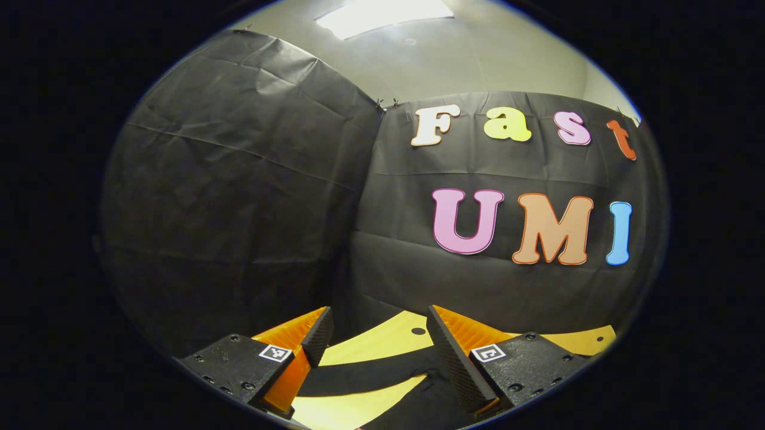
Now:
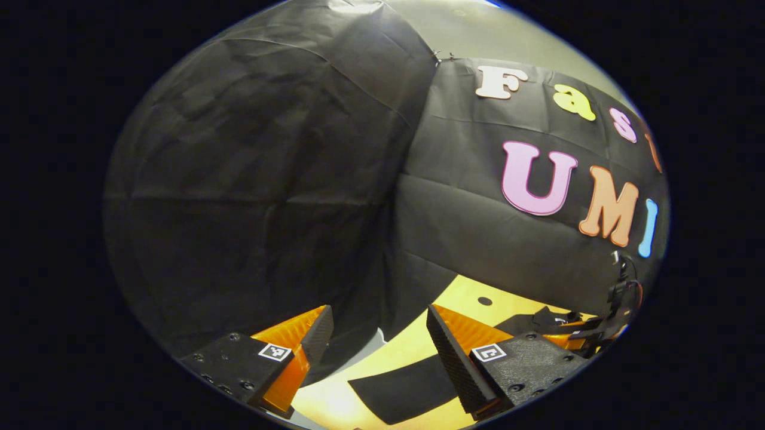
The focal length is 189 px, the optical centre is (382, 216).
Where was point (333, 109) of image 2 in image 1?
[275, 196]
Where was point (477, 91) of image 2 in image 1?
[412, 140]
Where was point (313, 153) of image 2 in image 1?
[265, 230]
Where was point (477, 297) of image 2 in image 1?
[411, 328]
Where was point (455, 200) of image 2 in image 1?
[394, 249]
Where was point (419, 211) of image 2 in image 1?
[368, 260]
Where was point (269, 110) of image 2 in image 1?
[231, 206]
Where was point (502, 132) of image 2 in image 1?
[432, 181]
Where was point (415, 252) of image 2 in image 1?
[369, 294]
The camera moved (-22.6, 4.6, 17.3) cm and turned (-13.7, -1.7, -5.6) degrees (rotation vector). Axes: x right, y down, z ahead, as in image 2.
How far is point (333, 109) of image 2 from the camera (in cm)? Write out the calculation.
Same point in image 1: (275, 196)
Lens distortion: too large to triangulate
Depth ≈ 39.4 cm
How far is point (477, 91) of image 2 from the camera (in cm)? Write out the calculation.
Same point in image 1: (412, 140)
Lens distortion: too large to triangulate
Depth ≈ 66.0 cm
